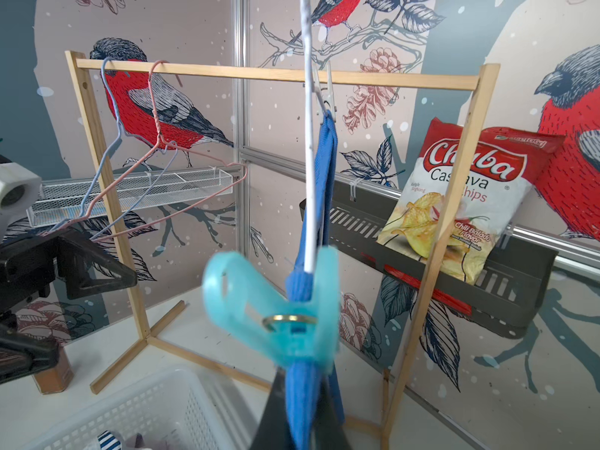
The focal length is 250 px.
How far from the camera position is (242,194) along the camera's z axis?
0.91m

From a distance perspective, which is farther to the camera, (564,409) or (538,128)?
(564,409)

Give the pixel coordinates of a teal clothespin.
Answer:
[277, 312]

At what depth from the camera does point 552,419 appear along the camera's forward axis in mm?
472

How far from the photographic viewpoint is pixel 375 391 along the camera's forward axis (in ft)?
1.96

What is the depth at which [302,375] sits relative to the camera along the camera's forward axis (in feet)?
0.21

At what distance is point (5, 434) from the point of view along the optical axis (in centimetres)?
45.6

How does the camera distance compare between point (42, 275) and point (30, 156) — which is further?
point (30, 156)

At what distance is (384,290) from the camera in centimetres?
65.5

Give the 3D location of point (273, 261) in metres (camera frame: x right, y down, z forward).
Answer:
(-0.095, 0.126, 0.928)

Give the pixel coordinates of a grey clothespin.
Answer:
(327, 92)

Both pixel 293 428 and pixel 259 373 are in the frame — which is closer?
pixel 293 428

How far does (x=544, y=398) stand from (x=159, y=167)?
997mm

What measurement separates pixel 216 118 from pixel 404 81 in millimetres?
657

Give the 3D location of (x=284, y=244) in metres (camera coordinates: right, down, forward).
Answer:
(-0.052, 0.063, 0.871)

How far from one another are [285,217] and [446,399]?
1.986ft

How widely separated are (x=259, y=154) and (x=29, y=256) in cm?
61.2

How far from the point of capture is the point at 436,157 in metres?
0.43

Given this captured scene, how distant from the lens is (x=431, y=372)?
1.987ft
